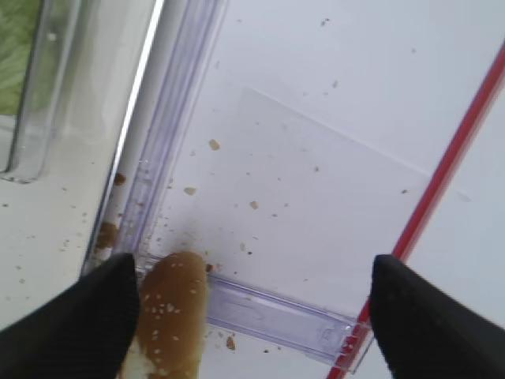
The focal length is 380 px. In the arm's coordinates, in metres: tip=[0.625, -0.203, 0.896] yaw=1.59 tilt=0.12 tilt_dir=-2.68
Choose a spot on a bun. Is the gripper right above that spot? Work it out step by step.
Bun: at (167, 345)
Spot straight below the gripper: (262, 177)
Error right in the picture ~ -0.041 m
Error up in the picture ~ -0.059 m
Picture right, in the arm's axes = (cos(yaw), sin(yaw)) = (cos(1.59), sin(1.59)) = (-0.019, 1.000)
Picture up, in the arm's axes = (-sin(yaw), cos(yaw)) = (-1.000, -0.019)
Move = error right * picture right + error up * picture up = -0.041 * (-0.019, 1.000) + (-0.059) * (-1.000, -0.019) = (0.060, -0.040) m
Target = tip + move = (0.625, -0.203) + (0.060, -0.040) = (0.685, -0.243) m
Length of the move = sqrt(0.060**2 + (-0.040)**2) = 0.072 m
Lined up (within 0.02 m)? 0.072 >= 0.02, so no
